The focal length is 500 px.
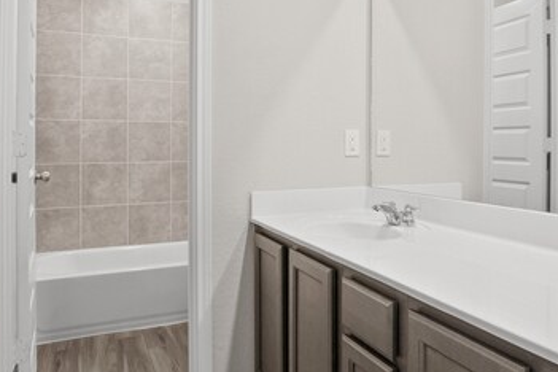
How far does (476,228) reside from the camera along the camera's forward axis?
1623 millimetres

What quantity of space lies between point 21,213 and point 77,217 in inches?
71.1

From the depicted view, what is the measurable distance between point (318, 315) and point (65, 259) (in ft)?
8.64

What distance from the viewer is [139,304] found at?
322 centimetres

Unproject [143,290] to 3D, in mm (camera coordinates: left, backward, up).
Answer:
(782, -3222, -614)

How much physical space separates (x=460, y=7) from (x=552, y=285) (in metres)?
1.09

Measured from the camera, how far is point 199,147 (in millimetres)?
2020

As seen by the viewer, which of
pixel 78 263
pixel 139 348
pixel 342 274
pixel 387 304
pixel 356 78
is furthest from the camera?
pixel 78 263

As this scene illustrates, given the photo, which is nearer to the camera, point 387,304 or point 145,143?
point 387,304

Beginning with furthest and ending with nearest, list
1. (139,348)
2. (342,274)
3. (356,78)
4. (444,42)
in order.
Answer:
(139,348)
(356,78)
(444,42)
(342,274)

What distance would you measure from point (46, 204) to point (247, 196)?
206cm

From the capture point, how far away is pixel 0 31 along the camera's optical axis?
180cm

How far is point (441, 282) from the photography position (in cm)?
105

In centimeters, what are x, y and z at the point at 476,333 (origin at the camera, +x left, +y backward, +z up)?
(-35, -86, -26)

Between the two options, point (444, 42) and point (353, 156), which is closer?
point (444, 42)

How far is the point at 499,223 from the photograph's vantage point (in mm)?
1515

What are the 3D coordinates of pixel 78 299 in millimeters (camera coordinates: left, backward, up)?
(1104, -3109, -633)

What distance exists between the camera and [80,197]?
3.71 metres

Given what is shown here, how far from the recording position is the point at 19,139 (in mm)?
1937

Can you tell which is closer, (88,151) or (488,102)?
(488,102)

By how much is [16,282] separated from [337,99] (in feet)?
4.60

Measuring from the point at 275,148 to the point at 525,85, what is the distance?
3.49 ft

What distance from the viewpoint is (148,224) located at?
12.7ft
